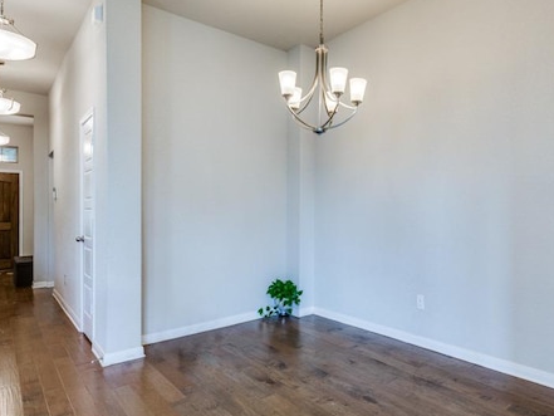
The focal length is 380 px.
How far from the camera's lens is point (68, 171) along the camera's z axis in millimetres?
5033

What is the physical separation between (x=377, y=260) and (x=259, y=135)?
1.99 metres

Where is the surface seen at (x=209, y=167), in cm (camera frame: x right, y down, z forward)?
(-70, -42, 417)

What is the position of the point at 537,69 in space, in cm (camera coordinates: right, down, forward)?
(189, -100, 261)

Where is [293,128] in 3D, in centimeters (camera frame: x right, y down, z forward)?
(22, -95, 462)

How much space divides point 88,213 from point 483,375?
3.82 m

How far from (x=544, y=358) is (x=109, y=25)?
13.9 feet

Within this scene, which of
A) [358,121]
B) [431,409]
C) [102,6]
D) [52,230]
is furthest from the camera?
[52,230]

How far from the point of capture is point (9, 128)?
8.43 m

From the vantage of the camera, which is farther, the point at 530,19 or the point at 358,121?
the point at 358,121

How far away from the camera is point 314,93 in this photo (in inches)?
181

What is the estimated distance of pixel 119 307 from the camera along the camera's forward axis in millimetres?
3325

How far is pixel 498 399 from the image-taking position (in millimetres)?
2370

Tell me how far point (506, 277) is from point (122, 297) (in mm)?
3138

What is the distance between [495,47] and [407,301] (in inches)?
90.2

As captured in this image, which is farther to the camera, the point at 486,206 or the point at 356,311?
the point at 356,311

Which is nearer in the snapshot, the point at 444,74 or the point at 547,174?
the point at 547,174

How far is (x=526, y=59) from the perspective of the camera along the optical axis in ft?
8.76

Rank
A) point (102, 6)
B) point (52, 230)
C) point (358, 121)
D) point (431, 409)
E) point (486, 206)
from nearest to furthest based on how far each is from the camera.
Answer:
point (431, 409) < point (486, 206) < point (102, 6) < point (358, 121) < point (52, 230)

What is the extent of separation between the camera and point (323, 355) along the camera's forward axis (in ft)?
10.8

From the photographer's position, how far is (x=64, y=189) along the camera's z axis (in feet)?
17.3

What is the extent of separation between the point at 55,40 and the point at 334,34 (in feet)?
10.3

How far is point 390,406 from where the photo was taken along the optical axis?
2372 millimetres
